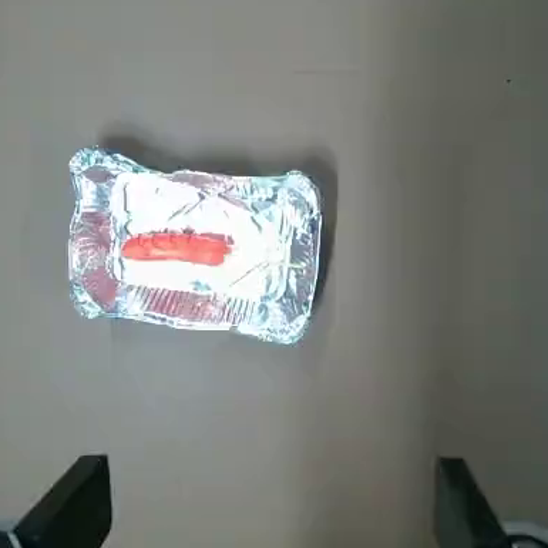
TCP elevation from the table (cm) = 38.9
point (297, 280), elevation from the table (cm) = 2.5
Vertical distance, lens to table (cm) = 52.9
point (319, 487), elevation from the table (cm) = 0.0
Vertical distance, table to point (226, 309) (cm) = 2.4
